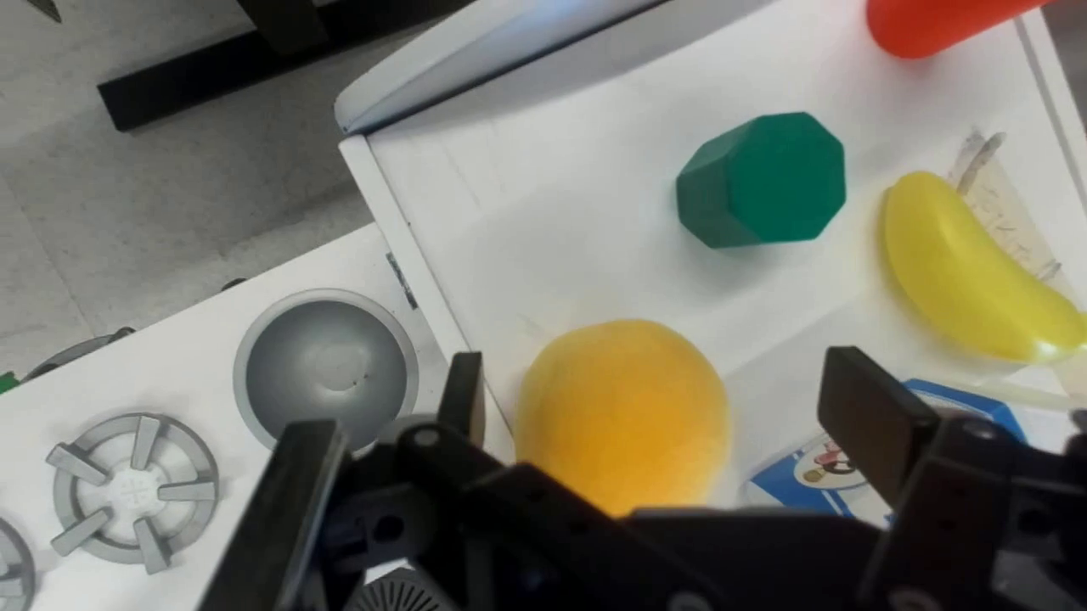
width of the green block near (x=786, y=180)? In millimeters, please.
36 millimeters, roughly.

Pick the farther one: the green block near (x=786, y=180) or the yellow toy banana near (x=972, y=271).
The yellow toy banana is farther.

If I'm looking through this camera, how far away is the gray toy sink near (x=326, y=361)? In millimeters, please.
Estimated at 616 millimeters.

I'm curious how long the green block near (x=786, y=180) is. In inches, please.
I make the green block near (x=786, y=180) about 2.1 inches.

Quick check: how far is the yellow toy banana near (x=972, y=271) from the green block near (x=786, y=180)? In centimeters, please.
approx 8.3 centimeters

